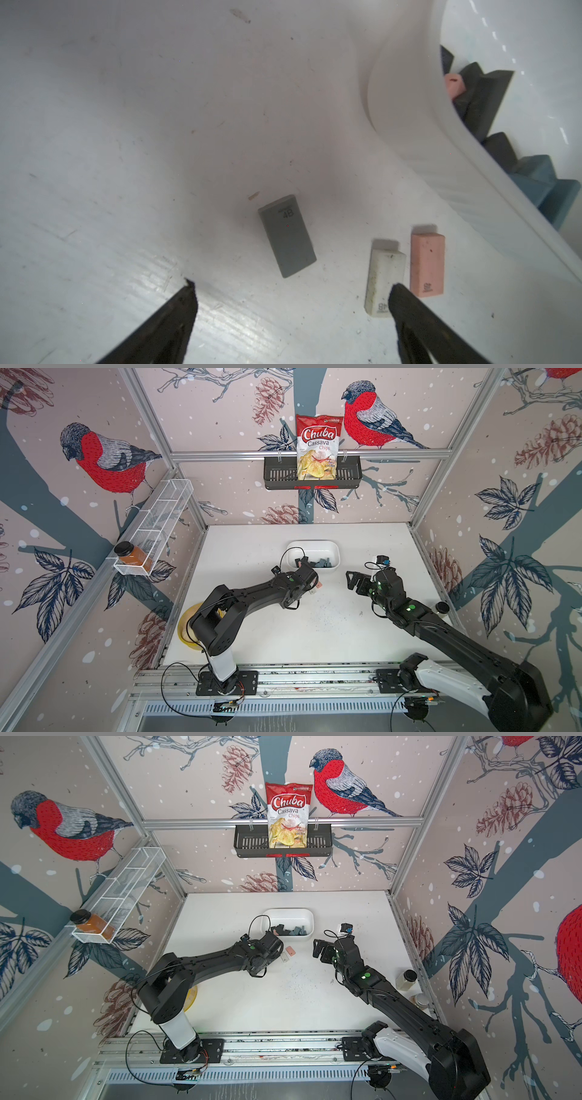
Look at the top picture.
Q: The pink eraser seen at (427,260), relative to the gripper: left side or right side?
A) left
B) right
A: B)
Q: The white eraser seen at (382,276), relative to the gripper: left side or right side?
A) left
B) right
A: B)
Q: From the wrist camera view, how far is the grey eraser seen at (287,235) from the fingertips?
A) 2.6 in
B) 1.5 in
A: B)
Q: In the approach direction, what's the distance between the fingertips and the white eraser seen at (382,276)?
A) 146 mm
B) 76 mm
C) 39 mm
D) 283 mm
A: C)
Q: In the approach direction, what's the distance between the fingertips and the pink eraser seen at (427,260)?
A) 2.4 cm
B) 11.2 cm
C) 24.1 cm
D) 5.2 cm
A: D)
